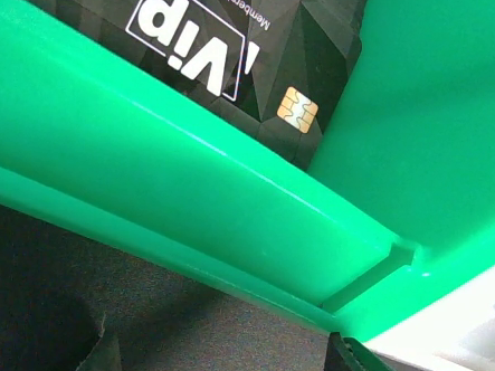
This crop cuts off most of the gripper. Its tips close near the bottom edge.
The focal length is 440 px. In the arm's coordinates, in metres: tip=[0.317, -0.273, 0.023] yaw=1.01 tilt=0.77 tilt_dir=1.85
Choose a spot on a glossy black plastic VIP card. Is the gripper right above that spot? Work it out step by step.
Glossy black plastic VIP card: pixel (245, 22)
Spot straight below the gripper: (187, 345)
Offset right in the picture ≈ 0.004 m
Offset up in the picture ≈ 0.077 m
Picture right, in the arm's axes = (cos(yaw), sin(yaw)) = (cos(1.01), sin(1.01)) = (0.532, 0.847)
Picture up, in the arm's axes = (-sin(yaw), cos(yaw)) = (-0.847, 0.532)
Move = offset right × picture right + offset up × picture up = 0.004 × (0.532, 0.847) + 0.077 × (-0.847, 0.532) = (-0.063, 0.044) m
Goal = tip + move = (0.317, -0.273) + (-0.063, 0.044) = (0.254, -0.229) m
Distance to move = √((-0.063)² + 0.044²) = 0.077 m
Lined up (within 0.02 m)? 0.077 ≥ 0.02, so no
